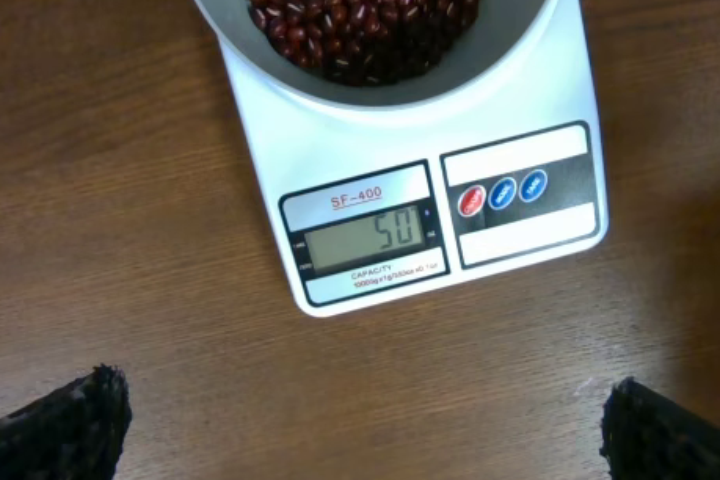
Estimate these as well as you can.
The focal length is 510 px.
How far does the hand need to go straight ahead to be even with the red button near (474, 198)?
142 mm
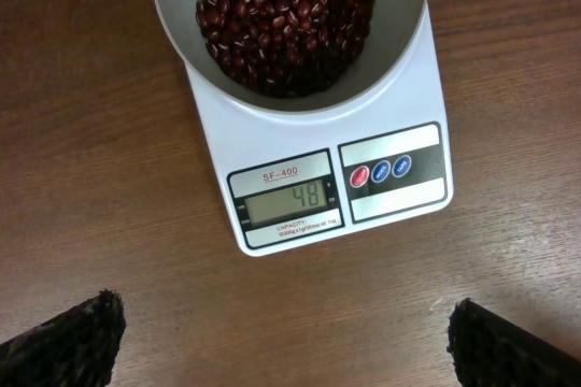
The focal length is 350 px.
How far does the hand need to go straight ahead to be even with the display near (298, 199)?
135 mm
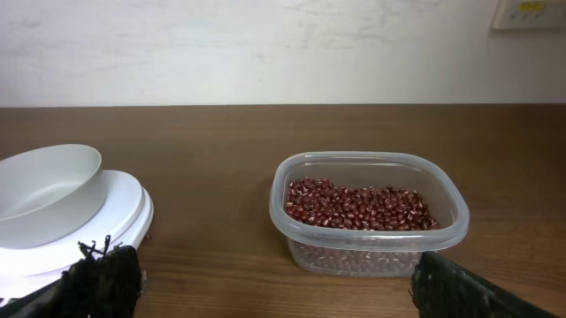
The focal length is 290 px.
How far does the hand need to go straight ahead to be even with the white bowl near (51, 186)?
203 mm
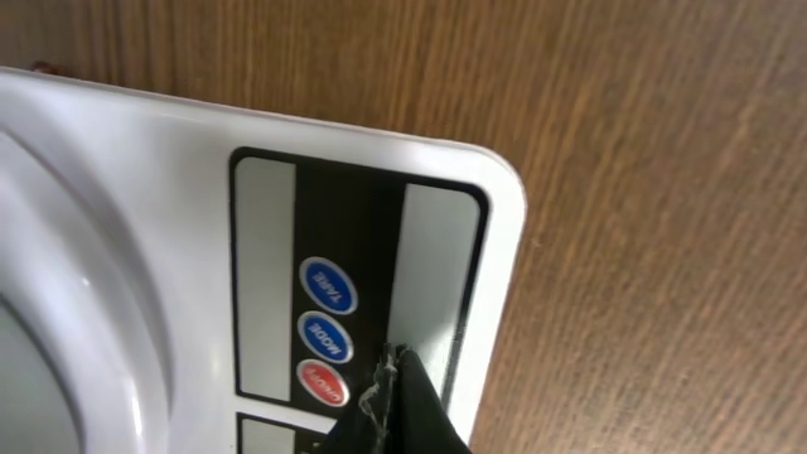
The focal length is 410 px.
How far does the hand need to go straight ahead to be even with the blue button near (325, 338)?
6 mm
